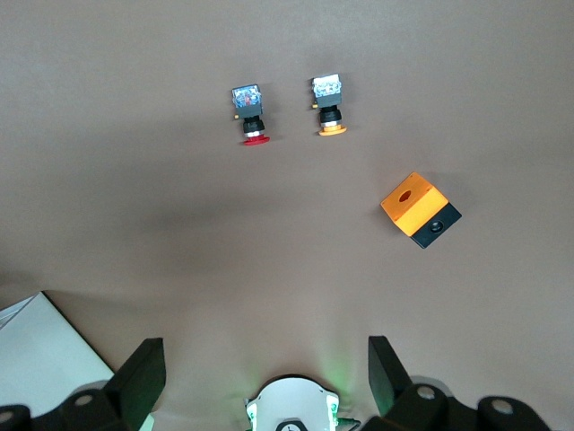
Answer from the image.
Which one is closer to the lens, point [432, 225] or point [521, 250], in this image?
point [432, 225]
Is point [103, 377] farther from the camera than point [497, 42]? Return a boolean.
true
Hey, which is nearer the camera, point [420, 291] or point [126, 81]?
point [126, 81]
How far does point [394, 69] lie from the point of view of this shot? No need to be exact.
47cm
